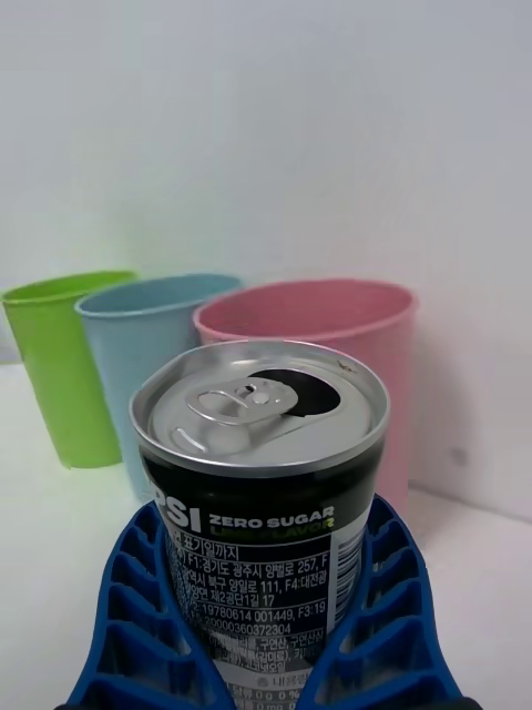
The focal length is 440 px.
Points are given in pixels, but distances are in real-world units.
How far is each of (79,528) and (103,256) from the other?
384 mm

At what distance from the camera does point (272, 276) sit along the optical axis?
47.1 cm

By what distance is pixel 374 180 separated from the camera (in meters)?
0.371

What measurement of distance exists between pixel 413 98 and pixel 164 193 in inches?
11.95

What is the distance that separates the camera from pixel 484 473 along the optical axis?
408mm

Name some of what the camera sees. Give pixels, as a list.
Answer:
- can [262,489]

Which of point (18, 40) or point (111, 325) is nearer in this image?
point (111, 325)

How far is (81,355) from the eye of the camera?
49.3 centimetres

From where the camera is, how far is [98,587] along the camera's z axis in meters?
0.381

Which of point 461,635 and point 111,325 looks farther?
point 111,325

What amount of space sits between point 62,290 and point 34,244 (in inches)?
8.94

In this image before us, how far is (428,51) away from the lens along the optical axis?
0.315 metres

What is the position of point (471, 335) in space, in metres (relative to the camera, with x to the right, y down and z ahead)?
(0.179, -0.019, 0.370)

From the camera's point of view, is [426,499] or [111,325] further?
[426,499]

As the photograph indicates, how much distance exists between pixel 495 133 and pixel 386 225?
0.103m

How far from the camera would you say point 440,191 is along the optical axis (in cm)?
34.4

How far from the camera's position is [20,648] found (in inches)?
13.08

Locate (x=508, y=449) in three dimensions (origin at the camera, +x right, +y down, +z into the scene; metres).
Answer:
(0.221, 0.082, 0.386)
